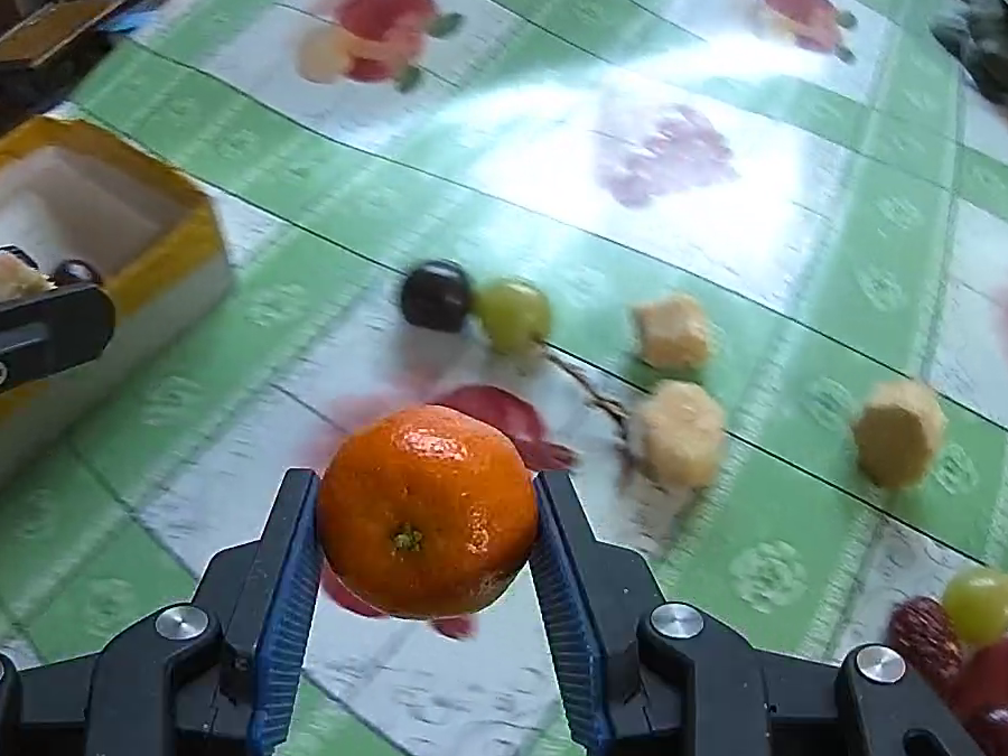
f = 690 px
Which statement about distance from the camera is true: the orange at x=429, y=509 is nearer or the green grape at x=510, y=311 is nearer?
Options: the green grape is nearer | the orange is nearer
the orange is nearer
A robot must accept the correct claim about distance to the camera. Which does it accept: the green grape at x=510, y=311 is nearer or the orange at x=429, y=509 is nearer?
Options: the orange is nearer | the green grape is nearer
the orange is nearer
